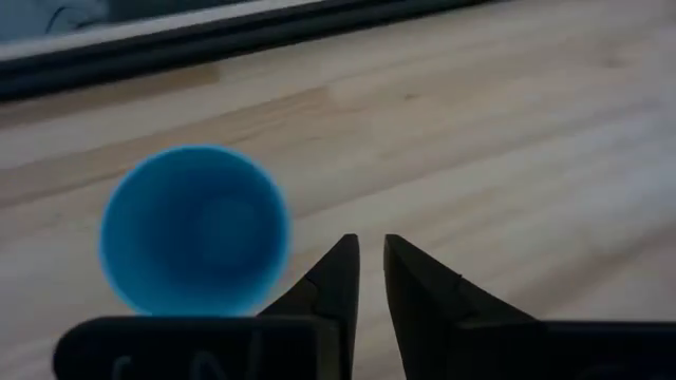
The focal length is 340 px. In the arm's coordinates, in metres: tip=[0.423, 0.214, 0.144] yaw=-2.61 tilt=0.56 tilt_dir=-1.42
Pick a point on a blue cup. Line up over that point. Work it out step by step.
Blue cup: pixel (195, 229)
Where the gripper would land: (307, 251)
Error right in the image ~ -0.078 m
Error up in the image ~ 0.015 m
Image right, in the arm's axes = (cos(yaw), sin(yaw)) = (cos(-2.61), sin(-2.61)) = (-0.862, -0.507)
Image up, in the arm's axes = (-sin(yaw), cos(yaw)) = (0.507, -0.862)
Move = error right * image right + error up * image up = -0.078 * (-0.862, -0.507) + 0.015 * (0.507, -0.862) = (0.075, 0.027) m
New position = tip + move = (0.423, 0.214) + (0.075, 0.027) = (0.498, 0.241) m
Distance to move = sqrt(0.075**2 + 0.027**2) = 0.080 m
Lined up already (within 0.02 m)? 0.080 >= 0.02, so no
